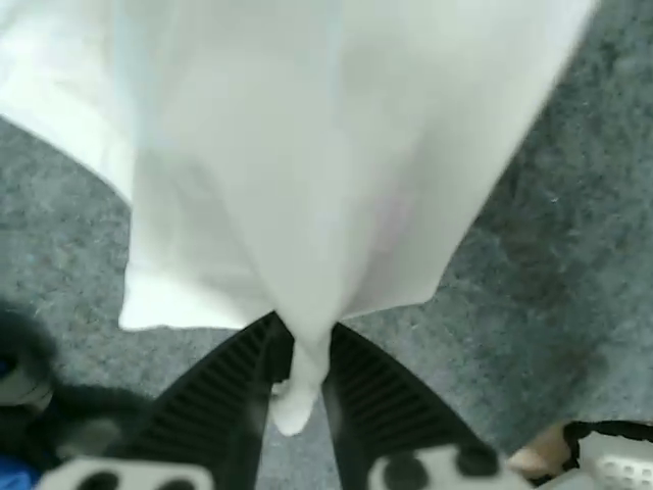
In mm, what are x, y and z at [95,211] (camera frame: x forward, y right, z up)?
(176, -87, 13)

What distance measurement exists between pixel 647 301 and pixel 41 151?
25.7 cm

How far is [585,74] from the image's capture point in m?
0.163

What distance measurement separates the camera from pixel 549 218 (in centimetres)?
18.7

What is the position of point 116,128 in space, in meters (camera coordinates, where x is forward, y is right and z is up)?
(0.156, -0.070, 0.040)

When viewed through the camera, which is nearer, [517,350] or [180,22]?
[180,22]

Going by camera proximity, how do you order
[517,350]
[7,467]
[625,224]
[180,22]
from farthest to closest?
[517,350] → [625,224] → [7,467] → [180,22]

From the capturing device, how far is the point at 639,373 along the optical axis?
22.7 centimetres

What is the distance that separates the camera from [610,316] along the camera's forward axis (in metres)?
0.210

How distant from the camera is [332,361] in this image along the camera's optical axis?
0.110 meters

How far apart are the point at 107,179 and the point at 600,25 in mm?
179

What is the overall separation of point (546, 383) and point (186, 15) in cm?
22.0

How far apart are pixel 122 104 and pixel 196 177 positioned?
32 mm

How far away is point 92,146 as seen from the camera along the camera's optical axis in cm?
15.8

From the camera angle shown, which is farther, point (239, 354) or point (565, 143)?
point (565, 143)

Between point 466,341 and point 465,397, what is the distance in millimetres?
34

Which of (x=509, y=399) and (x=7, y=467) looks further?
(x=509, y=399)

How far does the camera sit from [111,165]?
6.33 inches

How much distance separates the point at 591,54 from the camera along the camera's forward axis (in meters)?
0.160

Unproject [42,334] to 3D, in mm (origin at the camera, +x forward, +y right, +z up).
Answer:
(198, -121, -37)

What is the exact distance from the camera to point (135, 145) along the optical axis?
6.22 inches

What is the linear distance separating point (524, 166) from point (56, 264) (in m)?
0.187

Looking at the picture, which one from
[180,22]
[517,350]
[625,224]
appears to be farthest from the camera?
[517,350]
